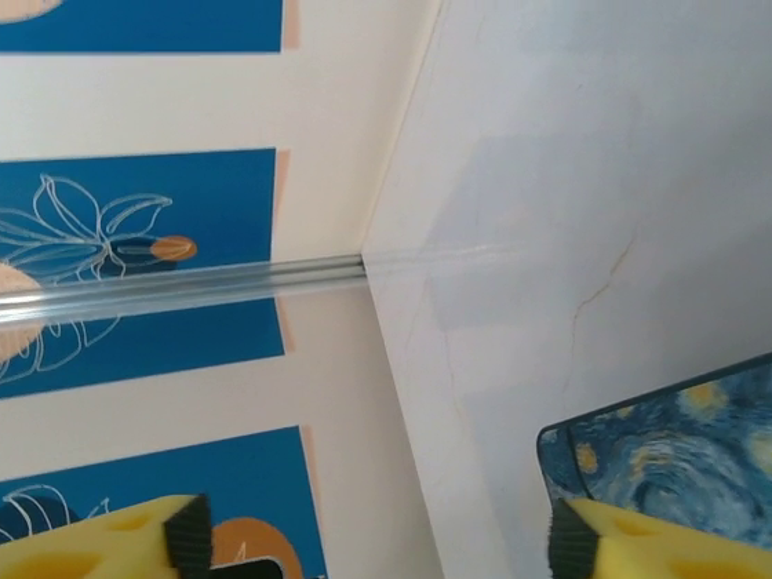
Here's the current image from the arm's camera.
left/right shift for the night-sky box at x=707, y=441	10.0 centimeters right
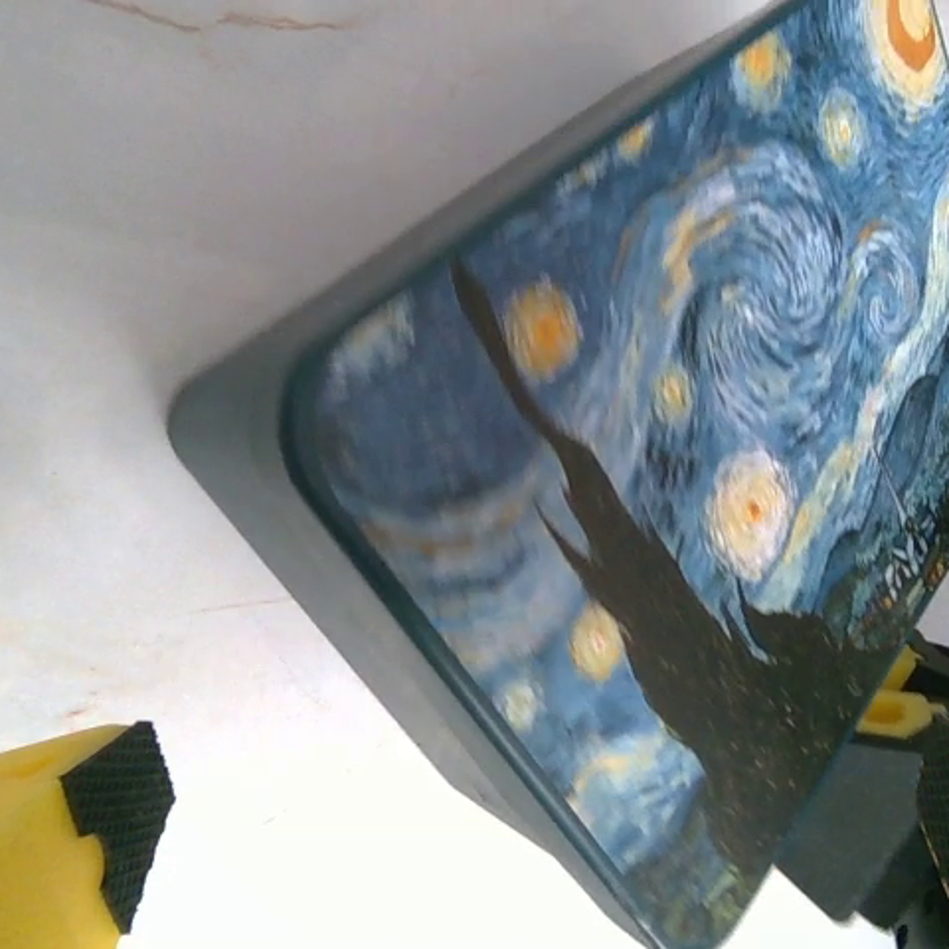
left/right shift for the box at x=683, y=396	2.3 centimeters right
